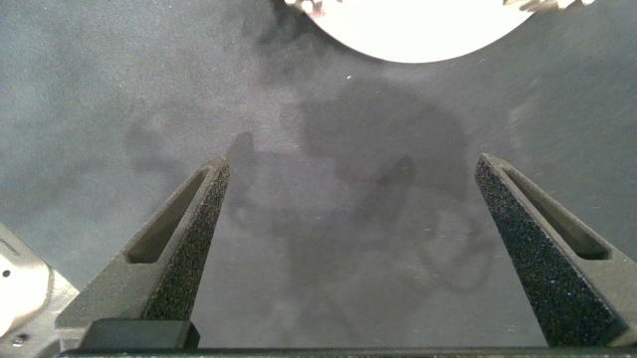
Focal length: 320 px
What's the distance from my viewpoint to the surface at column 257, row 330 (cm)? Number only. 21.7
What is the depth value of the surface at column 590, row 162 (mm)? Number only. 164
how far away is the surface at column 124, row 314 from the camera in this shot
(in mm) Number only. 64
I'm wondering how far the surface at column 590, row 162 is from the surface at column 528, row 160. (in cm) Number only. 3.2
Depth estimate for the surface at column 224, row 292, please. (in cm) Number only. 20.6
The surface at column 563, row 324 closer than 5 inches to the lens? Yes
